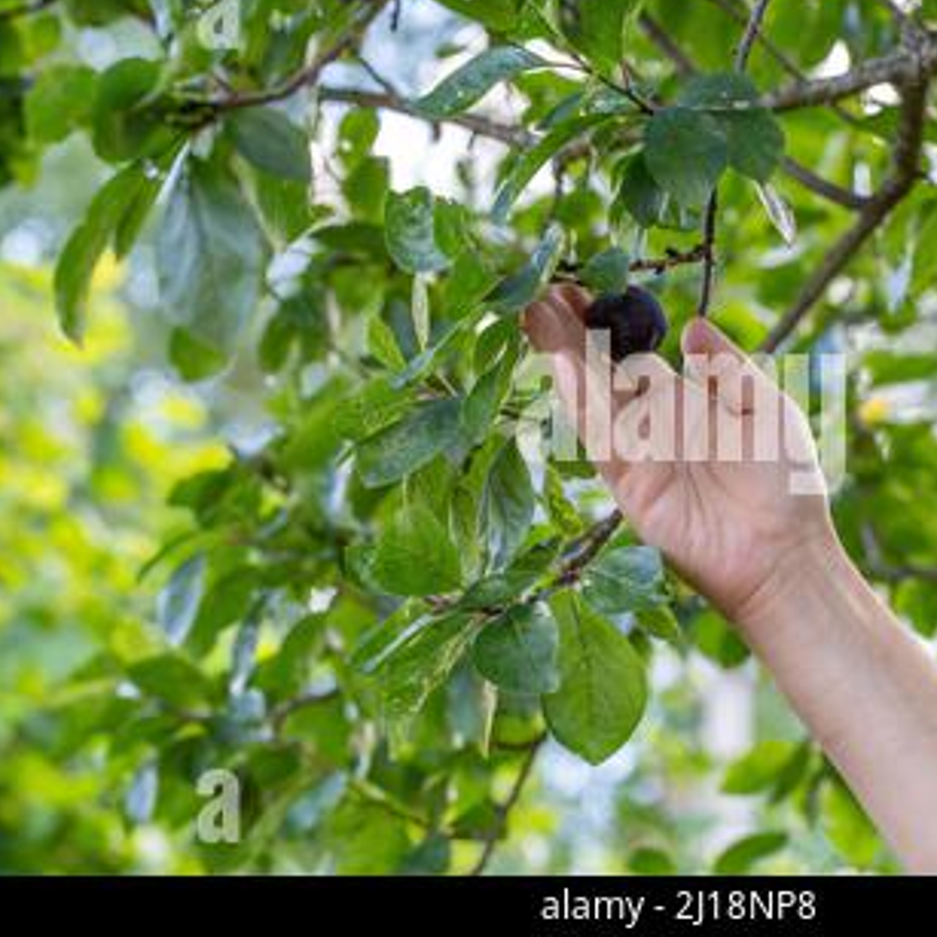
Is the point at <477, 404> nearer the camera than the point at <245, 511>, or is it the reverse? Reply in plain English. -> The point at <477, 404> is nearer the lens.
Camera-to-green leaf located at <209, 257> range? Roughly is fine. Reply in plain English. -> About 136cm.
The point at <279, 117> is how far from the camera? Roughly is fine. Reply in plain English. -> Depth: 138cm.
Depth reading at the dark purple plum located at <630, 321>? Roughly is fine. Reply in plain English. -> Maybe 126cm.
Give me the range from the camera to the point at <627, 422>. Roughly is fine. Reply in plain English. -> The depth is 126cm.
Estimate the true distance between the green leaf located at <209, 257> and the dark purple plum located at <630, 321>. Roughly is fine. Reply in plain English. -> approx 22cm
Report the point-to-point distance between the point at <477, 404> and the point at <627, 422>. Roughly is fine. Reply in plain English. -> Estimated: 8cm.
